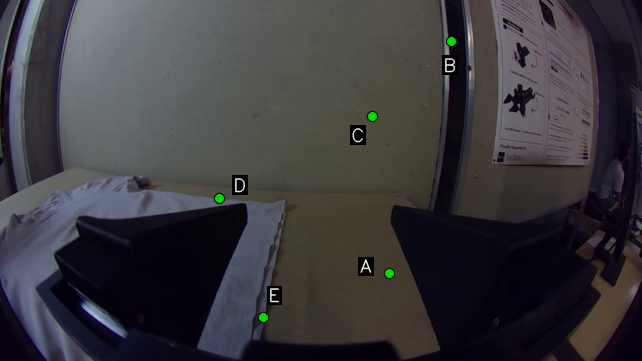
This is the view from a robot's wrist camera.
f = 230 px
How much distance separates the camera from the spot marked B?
Around 51.8 cm.
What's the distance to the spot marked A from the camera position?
The depth is 26.8 cm.
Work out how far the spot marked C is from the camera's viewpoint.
Roughly 55.5 cm from the viewpoint.
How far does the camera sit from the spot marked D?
47.5 cm from the camera.
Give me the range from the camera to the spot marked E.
Its depth is about 18.8 cm.
